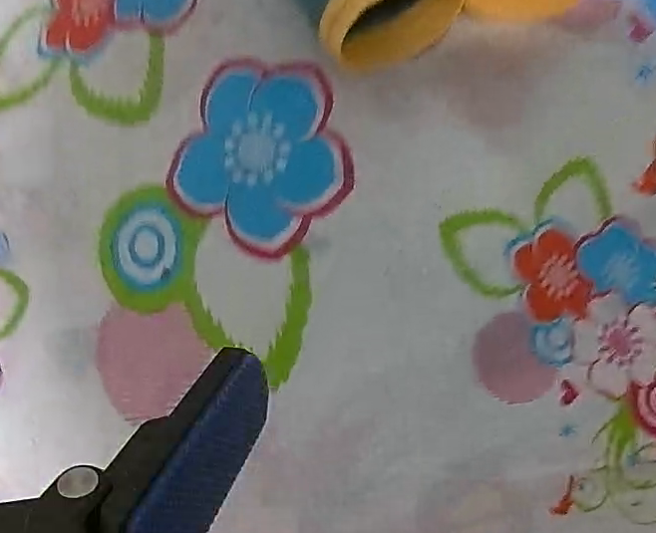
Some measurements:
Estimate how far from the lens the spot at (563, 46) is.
26 cm

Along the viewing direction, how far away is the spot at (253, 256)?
27 cm

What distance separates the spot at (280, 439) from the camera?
25 cm

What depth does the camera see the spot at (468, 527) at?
23 cm

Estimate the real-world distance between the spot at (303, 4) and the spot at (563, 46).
13 cm

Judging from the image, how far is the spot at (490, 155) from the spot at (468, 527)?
16 cm

